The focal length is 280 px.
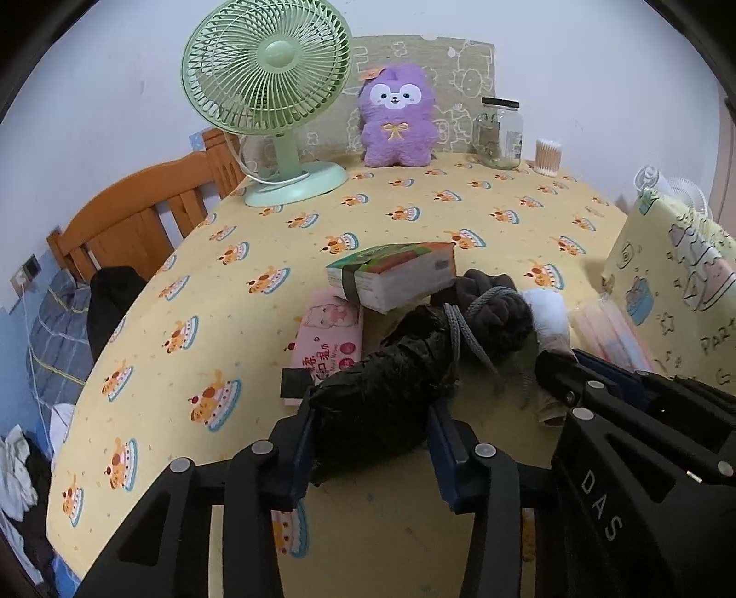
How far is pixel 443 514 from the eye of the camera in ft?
0.320

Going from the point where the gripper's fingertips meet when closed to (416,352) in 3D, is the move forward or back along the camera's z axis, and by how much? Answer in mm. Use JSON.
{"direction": "back", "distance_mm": 24}

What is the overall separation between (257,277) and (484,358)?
196mm

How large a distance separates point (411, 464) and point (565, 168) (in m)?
0.749

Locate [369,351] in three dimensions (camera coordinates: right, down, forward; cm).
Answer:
(-0.1, 1.7, 16.4)

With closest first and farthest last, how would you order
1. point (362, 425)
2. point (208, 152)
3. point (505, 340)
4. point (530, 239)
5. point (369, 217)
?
1. point (362, 425)
2. point (505, 340)
3. point (530, 239)
4. point (369, 217)
5. point (208, 152)

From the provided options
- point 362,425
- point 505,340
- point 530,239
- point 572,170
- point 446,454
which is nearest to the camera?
point 446,454

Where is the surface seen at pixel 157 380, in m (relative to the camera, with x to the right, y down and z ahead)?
(-0.155, 0.043, 0.159)

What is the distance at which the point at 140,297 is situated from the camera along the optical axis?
0.784 ft

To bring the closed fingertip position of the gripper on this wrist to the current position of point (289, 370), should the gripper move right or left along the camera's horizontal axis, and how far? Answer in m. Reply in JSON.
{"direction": "left", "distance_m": 0.044}

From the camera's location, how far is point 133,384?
156 mm

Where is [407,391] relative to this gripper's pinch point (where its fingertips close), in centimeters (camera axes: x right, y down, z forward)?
(1.4, -0.9, -2.8)

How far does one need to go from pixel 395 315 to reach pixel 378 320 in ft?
0.039

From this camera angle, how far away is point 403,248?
0.156 meters

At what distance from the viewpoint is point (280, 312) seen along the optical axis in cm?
19.6

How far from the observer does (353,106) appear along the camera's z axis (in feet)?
1.465

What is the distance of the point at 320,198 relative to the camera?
357mm

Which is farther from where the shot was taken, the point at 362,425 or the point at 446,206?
the point at 446,206

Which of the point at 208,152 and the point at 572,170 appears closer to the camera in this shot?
the point at 208,152

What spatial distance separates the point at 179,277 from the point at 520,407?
32.4 centimetres

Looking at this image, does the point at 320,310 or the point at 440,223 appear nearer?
the point at 320,310

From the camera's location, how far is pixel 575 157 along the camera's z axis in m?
0.475

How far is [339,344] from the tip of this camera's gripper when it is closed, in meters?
0.039

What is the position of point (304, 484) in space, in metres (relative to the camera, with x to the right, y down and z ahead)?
(-0.020, 0.048, 0.073)

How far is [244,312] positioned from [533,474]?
0.205 meters

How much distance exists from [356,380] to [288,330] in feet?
0.325

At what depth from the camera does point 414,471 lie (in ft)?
0.372
